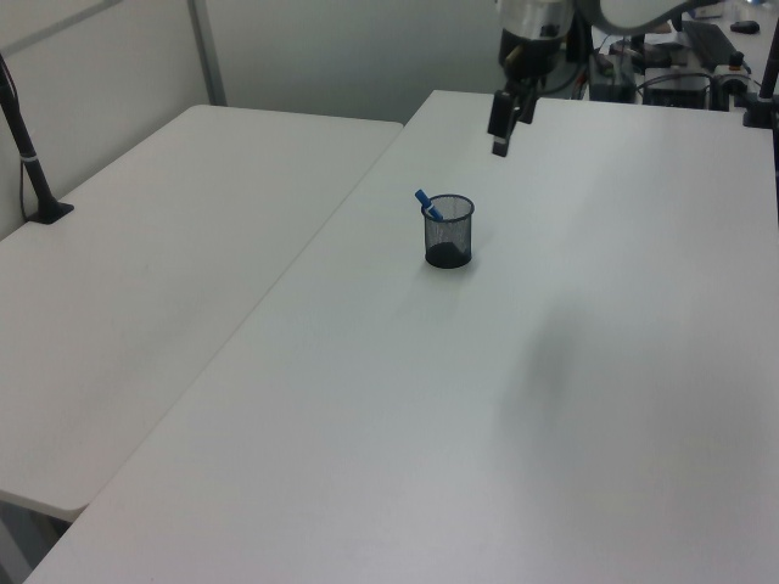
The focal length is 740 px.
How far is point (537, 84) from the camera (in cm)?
98.4
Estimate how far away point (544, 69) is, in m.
0.932
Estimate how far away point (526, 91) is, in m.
0.967
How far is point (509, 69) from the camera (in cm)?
94.0
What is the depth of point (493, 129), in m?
0.968
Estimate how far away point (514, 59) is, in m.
0.927
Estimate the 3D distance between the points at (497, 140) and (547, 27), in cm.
16.5
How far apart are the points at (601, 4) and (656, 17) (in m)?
0.059
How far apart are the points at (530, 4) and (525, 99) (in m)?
0.135
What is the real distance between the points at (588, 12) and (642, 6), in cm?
5.7
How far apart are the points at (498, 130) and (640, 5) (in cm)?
25.4
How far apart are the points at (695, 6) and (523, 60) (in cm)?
21.7
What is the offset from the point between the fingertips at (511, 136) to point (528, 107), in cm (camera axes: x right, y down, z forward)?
2.5, -4.3, 0.7
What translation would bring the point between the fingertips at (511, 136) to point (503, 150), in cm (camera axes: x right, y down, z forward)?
-1.9, 2.7, -4.4
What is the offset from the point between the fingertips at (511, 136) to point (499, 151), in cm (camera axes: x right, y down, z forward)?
-2.4, 2.9, -4.3
